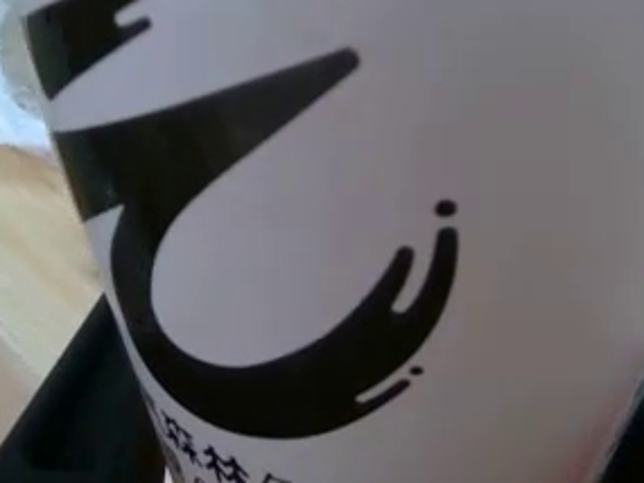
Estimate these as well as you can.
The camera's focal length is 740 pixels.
Query: How far off is the point at x=462, y=452 from whoever took this picture?
Result: Somewhere near 2.7 inches.
Query: Distance of the point at x=301, y=95 from the lens?
Result: 2.1 inches, roughly.
Query: Say the depth of the point at x=369, y=391.
Result: 2.5 inches from the camera.
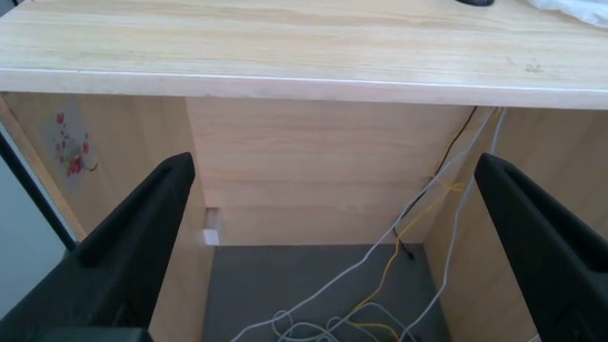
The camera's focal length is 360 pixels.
Query: How far off is the point at x=18, y=126 from whoever took this picture?
Result: Somewhere near 12.2 inches.
Query: Distance of the point at x=385, y=189 from the lens?
Result: 41.5 inches, roughly.
Query: Say the depth of the point at x=9, y=140.
Result: 12.6 inches from the camera.
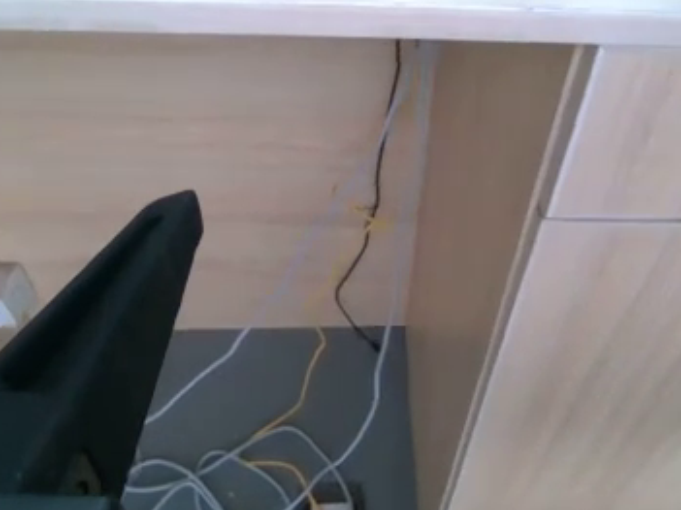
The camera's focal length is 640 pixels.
Query: How far off is the point at x=68, y=95 from whoever took this picture?
Result: Somewhere near 35.1 inches.
Query: Distance of the point at x=311, y=287 from the lens?
Result: 46.8 inches, roughly.
Query: Say the depth of the point at x=639, y=297.
Result: 18.7 inches from the camera.
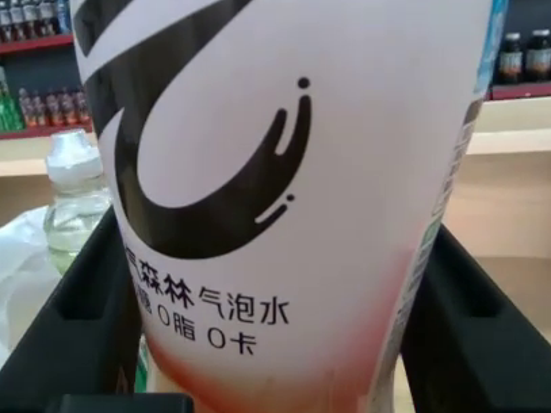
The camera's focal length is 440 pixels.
Query: How far off is the point at x=8, y=111 from whoever took this picture?
Result: Somewhere near 74.7 inches.
Query: Distance of the point at x=322, y=287 from the lens?
Result: 2.6 inches, roughly.
Query: Say the depth of the point at x=524, y=75.
Result: 65.0 inches from the camera.
